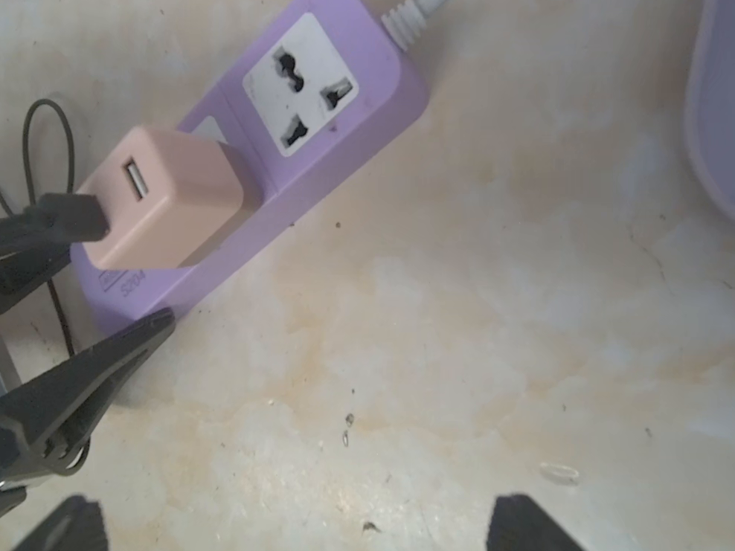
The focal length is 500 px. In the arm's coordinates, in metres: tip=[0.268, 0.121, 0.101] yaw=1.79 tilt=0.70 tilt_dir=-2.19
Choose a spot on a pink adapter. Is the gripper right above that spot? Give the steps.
Pink adapter: pixel (169, 198)
Going straight down, the gripper lands at: (426, 375)
Error right in the picture ≈ -0.054 m
Error up in the picture ≈ 0.055 m
Picture right, in the arm's axes = (cos(yaw), sin(yaw)) = (cos(1.79), sin(1.79)) = (-0.217, 0.976)
Picture up, in the arm's axes = (-sin(yaw), cos(yaw)) = (-0.976, -0.217)
Move = error right × picture right + error up × picture up = -0.054 × (-0.217, 0.976) + 0.055 × (-0.976, -0.217) = (-0.042, -0.065) m
Goal = tip + move = (0.268, 0.121) + (-0.042, -0.065) = (0.226, 0.056) m
Length of the move = √((-0.042)² + (-0.065)²) = 0.077 m
Lined up (within 0.02 m)? 0.077 ≥ 0.02, so no
